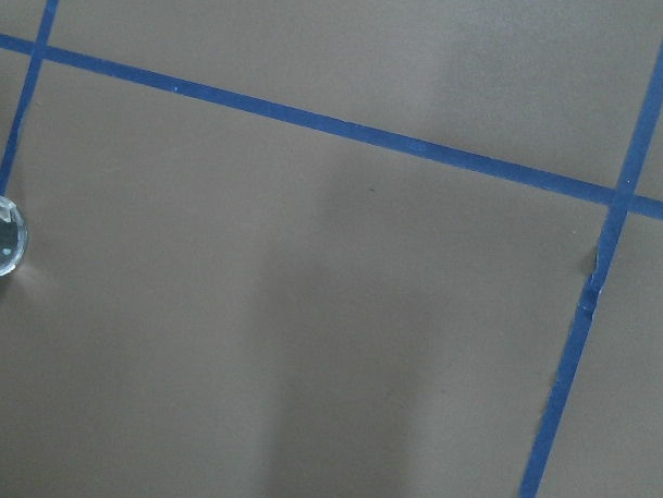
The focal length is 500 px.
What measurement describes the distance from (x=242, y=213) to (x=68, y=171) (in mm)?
133

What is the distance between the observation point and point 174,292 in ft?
1.11

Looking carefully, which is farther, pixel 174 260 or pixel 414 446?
pixel 174 260

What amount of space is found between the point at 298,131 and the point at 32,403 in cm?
26.9

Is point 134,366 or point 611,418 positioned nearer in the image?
point 611,418

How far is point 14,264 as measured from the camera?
0.36 m

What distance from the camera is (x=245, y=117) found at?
331mm

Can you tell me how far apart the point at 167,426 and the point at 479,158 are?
26.7 cm

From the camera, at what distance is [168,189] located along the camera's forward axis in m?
0.34

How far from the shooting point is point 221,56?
1.099ft

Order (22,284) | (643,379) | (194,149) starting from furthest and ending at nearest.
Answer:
(22,284) → (194,149) → (643,379)

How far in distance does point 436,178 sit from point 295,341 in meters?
0.14

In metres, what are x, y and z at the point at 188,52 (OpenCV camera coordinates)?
(-0.096, -0.132, 0.339)

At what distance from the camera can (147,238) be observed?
343 mm

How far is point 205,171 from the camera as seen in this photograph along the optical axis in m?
0.34

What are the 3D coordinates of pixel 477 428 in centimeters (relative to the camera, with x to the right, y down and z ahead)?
(8.7, 10.8, 30.2)

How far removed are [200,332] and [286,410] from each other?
7.6 cm

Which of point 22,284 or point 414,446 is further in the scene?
point 22,284

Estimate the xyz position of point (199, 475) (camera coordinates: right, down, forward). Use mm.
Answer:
(-87, 150, 333)

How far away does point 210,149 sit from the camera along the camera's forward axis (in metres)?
0.34

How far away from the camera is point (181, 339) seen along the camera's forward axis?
0.34 meters

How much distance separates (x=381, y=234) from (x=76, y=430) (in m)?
0.25

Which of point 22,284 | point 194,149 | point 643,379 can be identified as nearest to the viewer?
point 643,379
